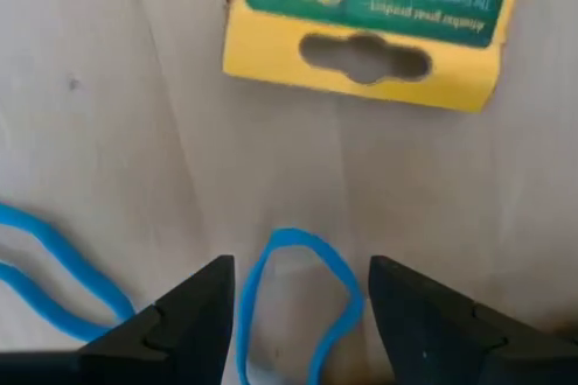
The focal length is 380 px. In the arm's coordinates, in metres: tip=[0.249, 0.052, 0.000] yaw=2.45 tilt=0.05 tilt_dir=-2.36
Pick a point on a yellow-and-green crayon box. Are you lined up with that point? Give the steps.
Yellow-and-green crayon box: pixel (440, 34)
Going straight down, the gripper lands at: (304, 251)
Error right in the image: about 0.032 m
Error up in the image: about 0.064 m
Image right, in the arm's axes = (cos(yaw), sin(yaw)) = (cos(2.45), sin(2.45)) = (-0.770, 0.638)
Image up, in the arm's axes = (-sin(yaw), cos(yaw)) = (-0.638, -0.770)
Move = error right * image right + error up * image up = 0.032 * (-0.770, 0.638) + 0.064 * (-0.638, -0.770) = (-0.065, -0.029) m
Goal = tip + move = (0.249, 0.052) + (-0.065, -0.029) = (0.184, 0.023) m
Distance to move = sqrt((-0.065)^2 + (-0.029)^2) = 0.071 m
Lined up (within 0.02 m)? 0.071 >= 0.02, so no
